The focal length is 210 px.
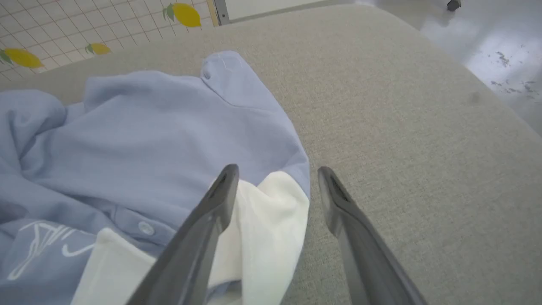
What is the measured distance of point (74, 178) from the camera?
17.5cm

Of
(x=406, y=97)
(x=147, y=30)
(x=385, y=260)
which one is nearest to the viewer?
(x=385, y=260)

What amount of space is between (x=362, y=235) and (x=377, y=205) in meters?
0.125

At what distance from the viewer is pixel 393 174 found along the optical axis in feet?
0.631

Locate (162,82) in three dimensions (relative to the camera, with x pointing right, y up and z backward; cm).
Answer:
(-10.8, 7.0, -20.5)

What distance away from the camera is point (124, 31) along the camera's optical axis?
0.729 meters

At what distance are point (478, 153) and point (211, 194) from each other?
0.258 meters

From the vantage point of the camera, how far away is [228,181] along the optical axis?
0.095 metres

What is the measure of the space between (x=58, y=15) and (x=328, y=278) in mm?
1025

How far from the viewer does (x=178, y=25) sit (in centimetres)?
76.6

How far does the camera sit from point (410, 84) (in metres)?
0.252

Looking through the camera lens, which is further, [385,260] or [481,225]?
[481,225]

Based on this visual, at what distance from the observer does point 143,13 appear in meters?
0.701

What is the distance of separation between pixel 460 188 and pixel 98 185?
31.6cm

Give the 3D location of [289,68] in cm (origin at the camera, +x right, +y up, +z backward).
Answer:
(2.4, 10.8, -26.9)

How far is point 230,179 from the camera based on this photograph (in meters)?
0.096

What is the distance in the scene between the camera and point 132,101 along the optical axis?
0.207 metres

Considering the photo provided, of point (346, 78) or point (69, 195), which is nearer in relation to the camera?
point (69, 195)

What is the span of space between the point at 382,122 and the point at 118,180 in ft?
0.846

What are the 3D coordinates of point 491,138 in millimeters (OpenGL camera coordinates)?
(230, 14, -208)

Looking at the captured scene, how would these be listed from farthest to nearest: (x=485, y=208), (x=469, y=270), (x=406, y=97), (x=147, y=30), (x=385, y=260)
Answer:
(x=147, y=30) → (x=406, y=97) → (x=485, y=208) → (x=469, y=270) → (x=385, y=260)

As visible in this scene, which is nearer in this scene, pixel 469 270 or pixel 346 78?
pixel 469 270
